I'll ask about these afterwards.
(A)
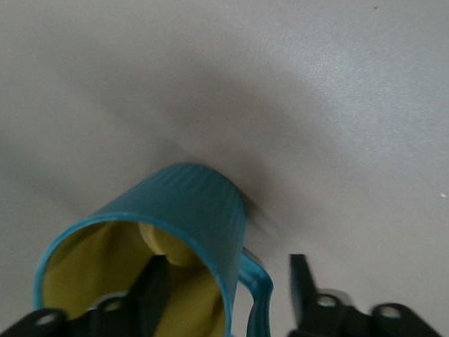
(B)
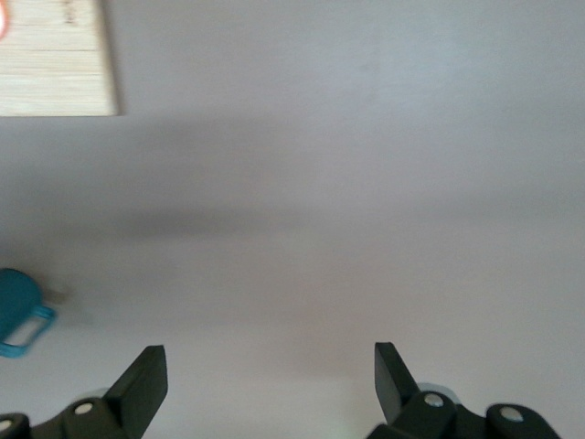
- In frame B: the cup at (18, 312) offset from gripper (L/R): Left 0.306m
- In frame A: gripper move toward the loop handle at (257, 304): Right 0.015m, down 0.033m, forward 0.025m
